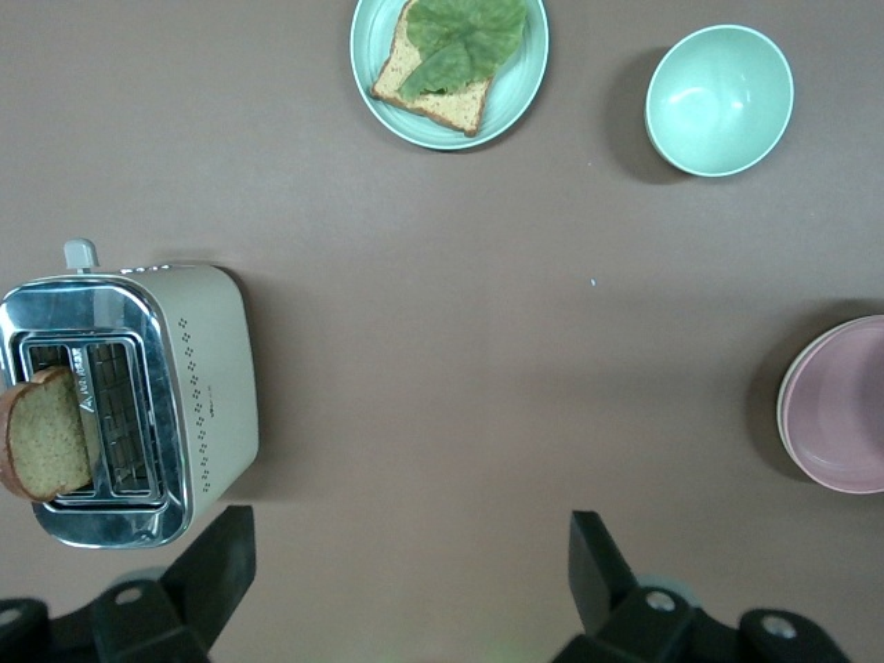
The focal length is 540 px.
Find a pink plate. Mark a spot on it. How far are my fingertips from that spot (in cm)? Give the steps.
Where the fingertips would meet: pixel (412, 539), depth ≈ 16.4 cm
Pink plate: pixel (841, 404), depth ≈ 58.0 cm
Forward = object depth − fingertip depth = 58.0 − 16.4 = 41.6 cm
Right of the fingertips ≈ 44.3 cm
Down from the fingertips ≈ 1.1 cm
Total distance = √(forward² + right² + down²) = √(41.6² + 44.3² + 1.1²) = 60.8 cm
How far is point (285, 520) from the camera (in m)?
0.665
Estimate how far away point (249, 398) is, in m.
0.604
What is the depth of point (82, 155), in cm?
59.4
